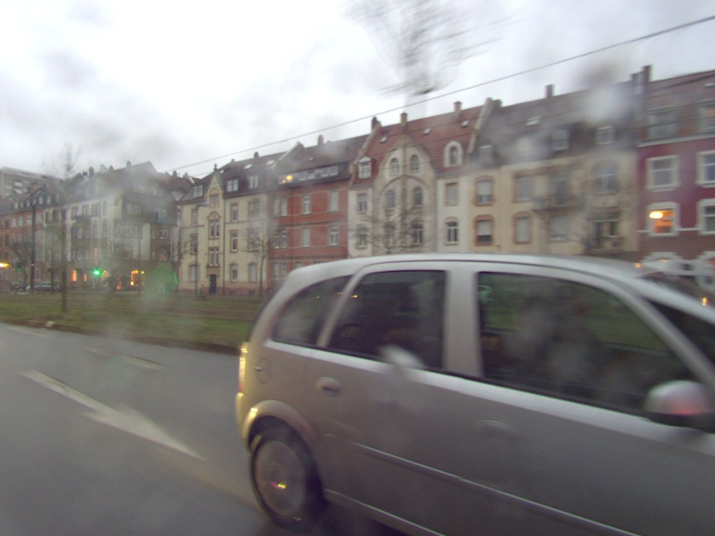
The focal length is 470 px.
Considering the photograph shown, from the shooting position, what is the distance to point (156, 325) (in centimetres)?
1094

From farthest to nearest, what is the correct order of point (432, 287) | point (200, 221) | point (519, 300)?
point (200, 221) > point (432, 287) > point (519, 300)

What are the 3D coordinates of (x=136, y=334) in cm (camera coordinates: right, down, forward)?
(-508, 149, 1031)

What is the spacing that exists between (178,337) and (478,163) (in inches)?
1374

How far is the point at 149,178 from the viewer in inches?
2936

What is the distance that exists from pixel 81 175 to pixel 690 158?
36212 millimetres

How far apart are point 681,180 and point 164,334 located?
3539 cm

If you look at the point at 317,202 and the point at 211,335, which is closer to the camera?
the point at 211,335

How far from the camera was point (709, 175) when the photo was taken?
1270 inches

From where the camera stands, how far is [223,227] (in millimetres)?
56561

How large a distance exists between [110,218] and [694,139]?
7231 centimetres

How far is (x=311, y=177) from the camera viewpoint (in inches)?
1941

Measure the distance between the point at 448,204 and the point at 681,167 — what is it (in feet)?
52.8

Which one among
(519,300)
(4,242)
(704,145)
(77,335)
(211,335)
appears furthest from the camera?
(4,242)

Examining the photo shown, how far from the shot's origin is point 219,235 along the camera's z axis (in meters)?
56.7

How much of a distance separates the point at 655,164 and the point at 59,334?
3717 centimetres

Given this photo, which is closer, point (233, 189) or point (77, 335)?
point (77, 335)

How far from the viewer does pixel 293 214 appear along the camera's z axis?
167 ft

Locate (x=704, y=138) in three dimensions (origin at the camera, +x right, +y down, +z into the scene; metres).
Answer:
(22.55, -8.25, 32.46)

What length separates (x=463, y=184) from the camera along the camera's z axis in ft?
134

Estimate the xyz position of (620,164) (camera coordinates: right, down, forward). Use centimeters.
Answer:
(1862, -715, 3486)

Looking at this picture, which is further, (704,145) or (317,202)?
(317,202)

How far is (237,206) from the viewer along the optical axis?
5607 cm
